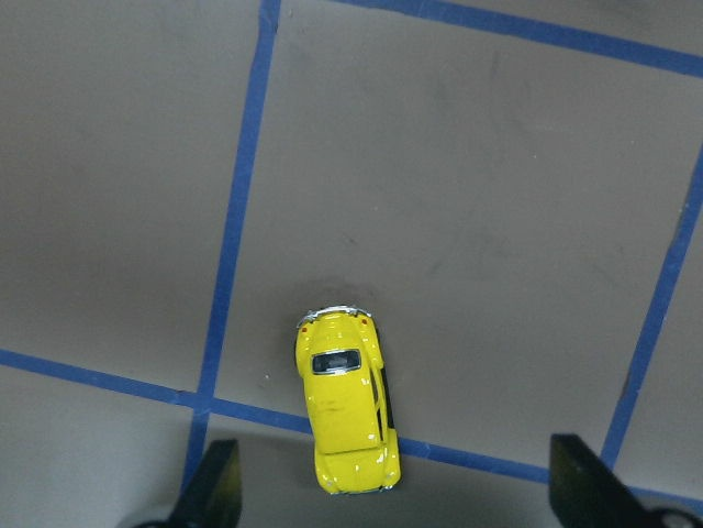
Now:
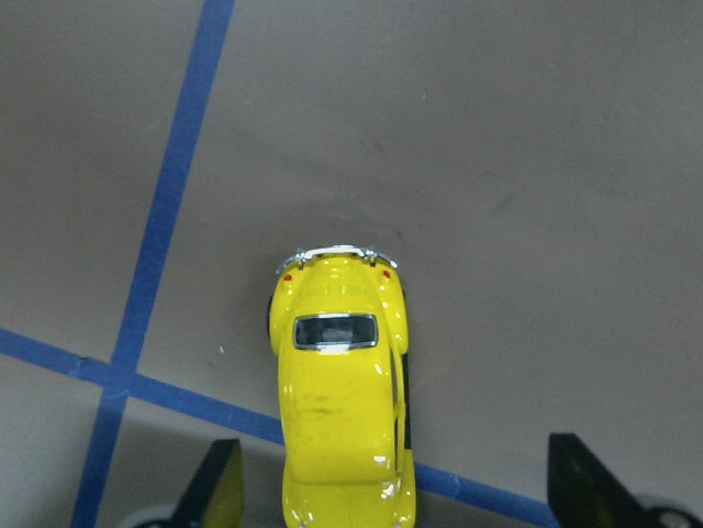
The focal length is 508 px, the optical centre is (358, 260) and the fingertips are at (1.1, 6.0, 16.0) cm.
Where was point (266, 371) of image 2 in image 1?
[297, 388]
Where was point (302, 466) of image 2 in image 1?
[325, 444]
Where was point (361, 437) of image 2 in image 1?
[357, 424]
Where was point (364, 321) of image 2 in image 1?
[352, 353]
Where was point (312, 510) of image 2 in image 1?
[334, 472]
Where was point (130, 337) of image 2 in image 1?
[208, 375]
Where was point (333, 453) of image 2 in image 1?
[342, 435]
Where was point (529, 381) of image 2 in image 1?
[467, 377]
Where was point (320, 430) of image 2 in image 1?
[332, 421]
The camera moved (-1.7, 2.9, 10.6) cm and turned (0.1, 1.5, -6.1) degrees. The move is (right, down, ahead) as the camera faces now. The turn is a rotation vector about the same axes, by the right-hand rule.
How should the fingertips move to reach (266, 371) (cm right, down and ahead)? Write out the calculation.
Same point in image 1: (297, 388)
Lens distortion: small
Without the rotation = (297, 388) rotated by (-0.1, -1.5, 6.1) degrees = (270, 381)
Shift in y = 381 − 371 = 10 px
Pixels from centre = 381 − 260 = 121 px
Depth = (focal length × move down − pixels from centre × move ahead) / shift = (508 × 2.9 − 121 × 10.6) / 10 = (1473.2 − 1282.6) / 10 = 190.6 / 10 = 19.1 cm
Right of the camera = (x − centre x) × depth / focal length = (266 − 358) × 19.1 / 508 = -3.5 cm
Down from the camera = (y − centre y) × depth / focal length = (371 − 260) × 19.1 / 508 = 4.2 cm
Offset = (right, down, depth) − fingertips = (-3.5, 4.2, 19.1) − (1.1, 6.0, 16.0) = (-4.6, -1.8, 3.1) cm
Between the fingers? no
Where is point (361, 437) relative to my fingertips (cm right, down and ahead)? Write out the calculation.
Same point in image 1: (357, 424)
Lens distortion: small
Without the rotation = (357, 424) rotated by (-0.1, -1.5, 6.1) degrees = (326, 423)
Shift in x = 326 − 361 = -35 px
Pixels from centre = 326 − 358 = -32 px
Depth = (focal length × move right − pixels from centre × move ahead) / shift = (508 × (-1.7) − (-32) × 10.6) / (-35) = (-863.6 − (-339.2)) / (-35) = -524.4 / (-35) = 15.0 cm
Right of the camera = (x − centre x) × depth / focal length = (361 − 358) × 15.0 / 508 = 0.1 cm
Down from the camera = (y − centre y) × depth / focal length = (437 − 260) × 15.0 / 508 = 5.2 cm
Offset = (right, down, depth) − fingertips = (0.1, 5.2, 15.0) − (1.1, 6.0, 16.0) = (-1.0, -0.8, -1.0) cm
Between the fingers? yes
